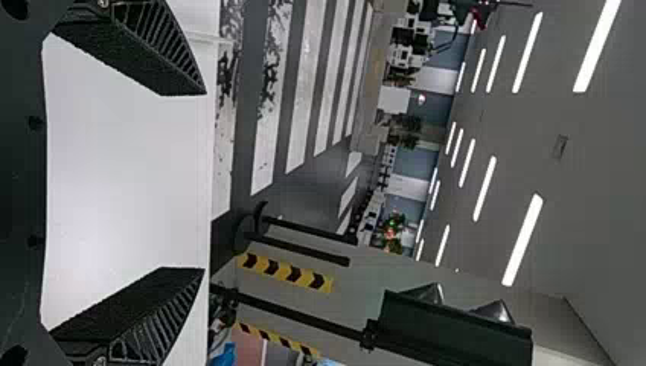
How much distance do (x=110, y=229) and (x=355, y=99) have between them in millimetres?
5972

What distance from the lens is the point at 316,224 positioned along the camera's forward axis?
5.264 metres

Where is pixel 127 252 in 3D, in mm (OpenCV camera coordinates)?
(-291, 105, 488)

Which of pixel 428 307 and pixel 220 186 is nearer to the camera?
pixel 428 307

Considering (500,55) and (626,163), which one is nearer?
(626,163)

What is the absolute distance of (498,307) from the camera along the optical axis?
69.46 inches

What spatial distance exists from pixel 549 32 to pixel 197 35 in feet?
18.944

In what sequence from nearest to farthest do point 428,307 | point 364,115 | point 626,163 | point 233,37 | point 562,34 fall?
1. point 428,307
2. point 233,37
3. point 626,163
4. point 562,34
5. point 364,115

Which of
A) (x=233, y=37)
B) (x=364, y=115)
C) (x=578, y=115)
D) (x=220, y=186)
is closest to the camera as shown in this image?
(x=233, y=37)

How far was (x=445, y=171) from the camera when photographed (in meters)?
11.233

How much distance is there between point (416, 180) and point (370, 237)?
198.51 inches

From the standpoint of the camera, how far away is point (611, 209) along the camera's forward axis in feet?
8.146

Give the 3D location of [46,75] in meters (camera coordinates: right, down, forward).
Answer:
(-0.282, -0.108, 0.333)

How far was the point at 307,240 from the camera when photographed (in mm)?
3264

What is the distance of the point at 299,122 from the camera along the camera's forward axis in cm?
339.3

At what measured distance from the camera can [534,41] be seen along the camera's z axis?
525.1 cm

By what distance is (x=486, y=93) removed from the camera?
7.883m

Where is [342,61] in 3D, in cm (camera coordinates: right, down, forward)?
(25.7, -163.5, 450.2)

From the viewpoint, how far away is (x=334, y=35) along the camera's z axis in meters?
3.859

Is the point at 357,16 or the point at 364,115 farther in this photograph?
the point at 364,115

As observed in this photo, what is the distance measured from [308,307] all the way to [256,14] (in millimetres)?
2140

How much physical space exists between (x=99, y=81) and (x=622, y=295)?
3035 millimetres

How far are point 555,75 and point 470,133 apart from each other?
4.776 meters
